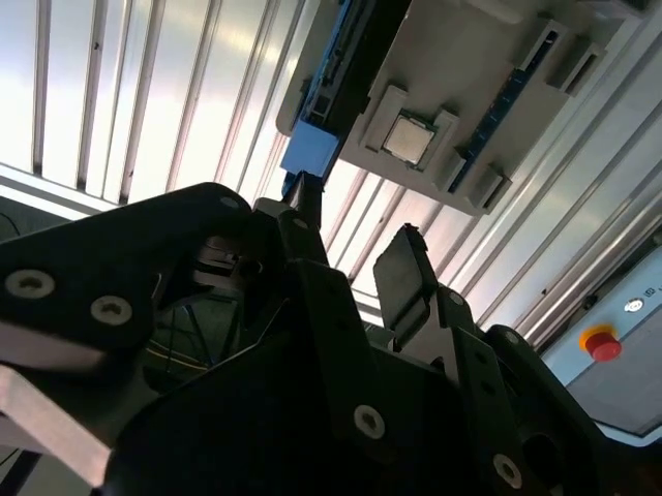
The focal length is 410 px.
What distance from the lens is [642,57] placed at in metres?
0.316

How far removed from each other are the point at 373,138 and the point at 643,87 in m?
0.221

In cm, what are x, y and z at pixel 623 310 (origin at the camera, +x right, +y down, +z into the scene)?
(29.1, 6.4, 40.1)

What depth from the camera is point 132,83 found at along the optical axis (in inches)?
13.30

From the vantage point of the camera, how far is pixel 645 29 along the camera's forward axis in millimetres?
306

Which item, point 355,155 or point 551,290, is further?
point 551,290

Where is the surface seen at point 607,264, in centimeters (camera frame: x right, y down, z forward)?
(28.7, 1.8, 41.9)

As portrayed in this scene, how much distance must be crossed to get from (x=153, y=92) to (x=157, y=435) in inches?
13.69

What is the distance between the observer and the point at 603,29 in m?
0.299

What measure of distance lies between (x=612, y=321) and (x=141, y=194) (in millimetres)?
482

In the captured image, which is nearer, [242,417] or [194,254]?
[242,417]

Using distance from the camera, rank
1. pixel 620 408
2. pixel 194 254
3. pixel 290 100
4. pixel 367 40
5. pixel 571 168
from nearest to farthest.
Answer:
1. pixel 194 254
2. pixel 367 40
3. pixel 290 100
4. pixel 571 168
5. pixel 620 408

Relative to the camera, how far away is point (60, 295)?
6.4cm

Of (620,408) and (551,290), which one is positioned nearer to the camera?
(551,290)

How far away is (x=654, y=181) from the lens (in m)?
0.371

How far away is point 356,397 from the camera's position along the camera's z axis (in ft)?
0.219

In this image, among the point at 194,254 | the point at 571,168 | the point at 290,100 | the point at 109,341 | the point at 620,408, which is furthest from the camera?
the point at 620,408

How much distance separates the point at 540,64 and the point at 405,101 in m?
0.098

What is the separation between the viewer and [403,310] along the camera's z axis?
0.127 meters

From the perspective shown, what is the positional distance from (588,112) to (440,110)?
0.128 metres

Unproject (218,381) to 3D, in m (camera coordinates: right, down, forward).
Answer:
(-0.018, 0.022, 0.067)

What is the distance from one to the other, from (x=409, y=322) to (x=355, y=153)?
0.254 meters

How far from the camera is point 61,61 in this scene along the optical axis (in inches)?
13.00
